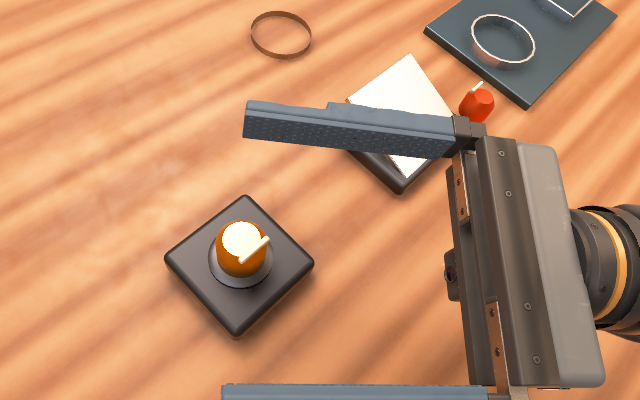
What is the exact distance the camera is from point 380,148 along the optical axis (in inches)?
10.39

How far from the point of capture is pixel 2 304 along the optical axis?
341 mm

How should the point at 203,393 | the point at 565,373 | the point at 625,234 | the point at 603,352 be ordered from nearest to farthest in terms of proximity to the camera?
the point at 565,373 → the point at 625,234 → the point at 203,393 → the point at 603,352

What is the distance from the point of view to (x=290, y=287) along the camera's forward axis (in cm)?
36.0

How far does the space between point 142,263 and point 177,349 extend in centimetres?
7.8

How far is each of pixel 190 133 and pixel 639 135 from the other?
0.52 metres

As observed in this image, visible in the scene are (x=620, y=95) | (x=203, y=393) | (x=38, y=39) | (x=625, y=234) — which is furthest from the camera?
(x=620, y=95)

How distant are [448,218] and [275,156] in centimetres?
18.2

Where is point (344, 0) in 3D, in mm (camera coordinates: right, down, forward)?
(31, -254, 570)

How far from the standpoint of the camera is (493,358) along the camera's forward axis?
0.724 feet

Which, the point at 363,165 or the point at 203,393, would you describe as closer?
the point at 203,393

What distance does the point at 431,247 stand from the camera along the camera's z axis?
42.4 centimetres

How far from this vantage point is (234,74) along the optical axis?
484 mm

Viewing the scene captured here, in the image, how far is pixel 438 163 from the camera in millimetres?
472

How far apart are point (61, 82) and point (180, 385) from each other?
315mm

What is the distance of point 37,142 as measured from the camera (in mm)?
409

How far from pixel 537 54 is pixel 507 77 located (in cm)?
6.8

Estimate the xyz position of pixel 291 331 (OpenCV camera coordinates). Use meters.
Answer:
(-0.023, 0.108, 0.367)

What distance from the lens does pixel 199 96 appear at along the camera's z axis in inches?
18.20

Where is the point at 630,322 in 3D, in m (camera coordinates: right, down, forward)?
(0.164, 0.065, 0.236)

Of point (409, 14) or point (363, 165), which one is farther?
point (409, 14)

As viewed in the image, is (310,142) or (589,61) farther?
(589,61)

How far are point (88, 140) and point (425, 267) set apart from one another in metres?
0.34
